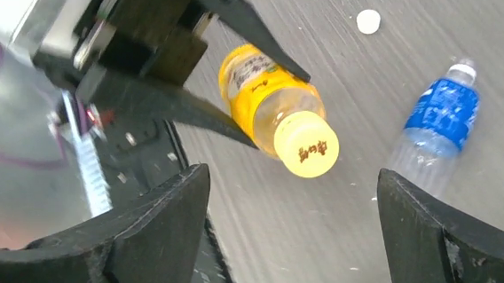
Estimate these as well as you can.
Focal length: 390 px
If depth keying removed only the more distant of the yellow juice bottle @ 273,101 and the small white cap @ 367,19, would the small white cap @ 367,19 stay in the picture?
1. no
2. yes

1.

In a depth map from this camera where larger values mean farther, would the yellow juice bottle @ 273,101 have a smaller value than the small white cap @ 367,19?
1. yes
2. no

1.

